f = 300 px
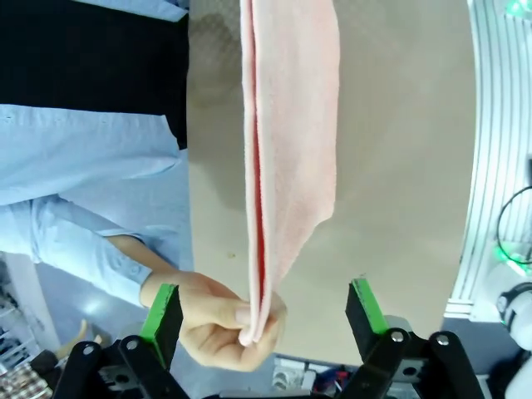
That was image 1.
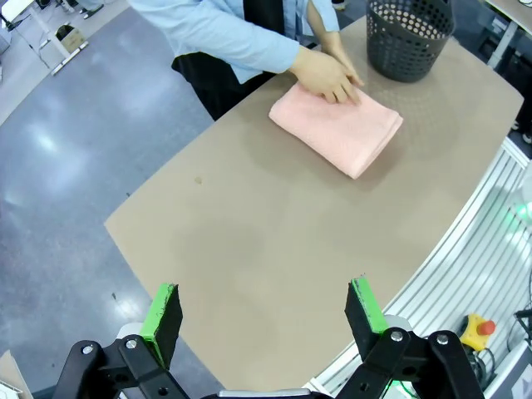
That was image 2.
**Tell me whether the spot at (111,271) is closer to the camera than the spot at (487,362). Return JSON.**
{"answer": false}

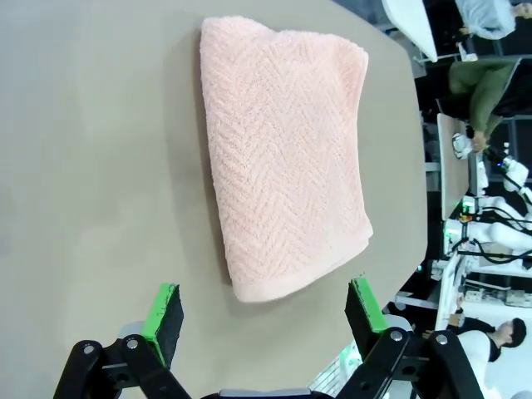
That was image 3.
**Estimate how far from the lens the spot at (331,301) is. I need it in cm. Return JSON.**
{"answer_cm": 42.6}

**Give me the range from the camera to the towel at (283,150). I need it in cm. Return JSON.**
{"answer_cm": 26.8}

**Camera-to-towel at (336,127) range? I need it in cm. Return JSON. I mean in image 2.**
{"answer_cm": 64.5}

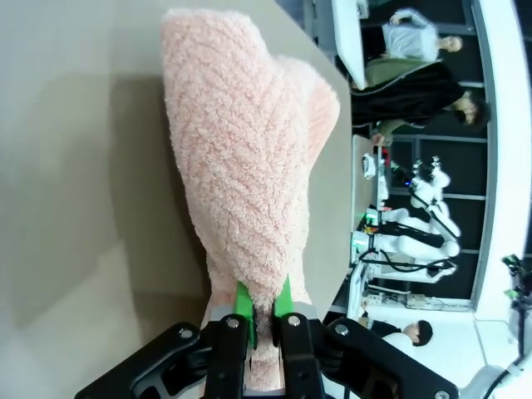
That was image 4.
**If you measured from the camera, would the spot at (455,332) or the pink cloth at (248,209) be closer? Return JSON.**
{"answer": "pink cloth at (248,209)"}

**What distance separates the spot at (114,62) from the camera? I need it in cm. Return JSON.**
{"answer_cm": 14.4}

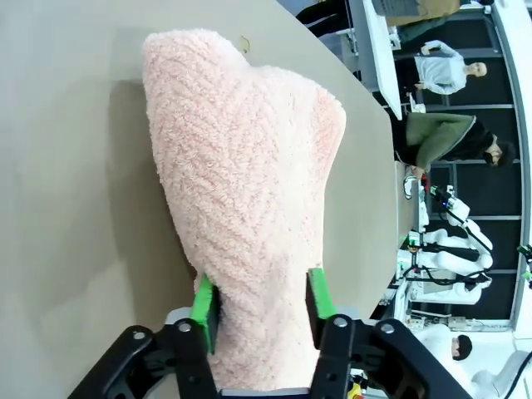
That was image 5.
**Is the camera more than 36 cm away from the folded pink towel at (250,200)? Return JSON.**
{"answer": false}

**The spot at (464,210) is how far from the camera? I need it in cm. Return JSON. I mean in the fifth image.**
{"answer_cm": 178.7}

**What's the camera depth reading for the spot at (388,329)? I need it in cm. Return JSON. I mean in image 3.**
{"answer_cm": 9.9}

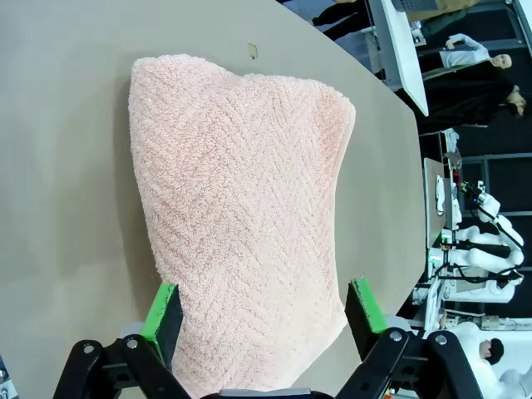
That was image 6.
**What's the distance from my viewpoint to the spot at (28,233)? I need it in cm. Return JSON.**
{"answer_cm": 13.5}

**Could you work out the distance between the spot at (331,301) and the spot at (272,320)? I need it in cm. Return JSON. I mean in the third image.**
{"answer_cm": 13.0}

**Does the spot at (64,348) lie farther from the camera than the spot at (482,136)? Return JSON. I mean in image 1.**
{"answer": true}

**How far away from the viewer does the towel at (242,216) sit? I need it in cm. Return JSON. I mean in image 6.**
{"answer_cm": 20.1}

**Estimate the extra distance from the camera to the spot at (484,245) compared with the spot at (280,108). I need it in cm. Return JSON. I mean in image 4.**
{"answer_cm": 363.0}

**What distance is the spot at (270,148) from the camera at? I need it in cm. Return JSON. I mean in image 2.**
{"answer_cm": 70.5}

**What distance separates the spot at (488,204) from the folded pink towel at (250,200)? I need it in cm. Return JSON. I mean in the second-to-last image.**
{"answer_cm": 499.1}

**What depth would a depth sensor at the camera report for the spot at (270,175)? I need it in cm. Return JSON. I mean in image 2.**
{"answer_cm": 68.3}

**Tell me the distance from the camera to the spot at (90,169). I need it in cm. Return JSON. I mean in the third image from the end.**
{"answer_cm": 13.9}

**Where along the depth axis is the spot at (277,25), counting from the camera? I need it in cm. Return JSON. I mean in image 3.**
{"answer_cm": 32.9}

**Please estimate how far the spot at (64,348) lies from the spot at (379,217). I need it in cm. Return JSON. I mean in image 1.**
{"answer_cm": 304.2}

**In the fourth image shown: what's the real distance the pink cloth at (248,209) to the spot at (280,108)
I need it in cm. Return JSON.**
{"answer_cm": 4.9}

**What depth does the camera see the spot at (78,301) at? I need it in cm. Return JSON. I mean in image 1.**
{"answer_cm": 236.0}

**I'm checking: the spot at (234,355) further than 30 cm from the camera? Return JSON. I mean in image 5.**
{"answer": false}

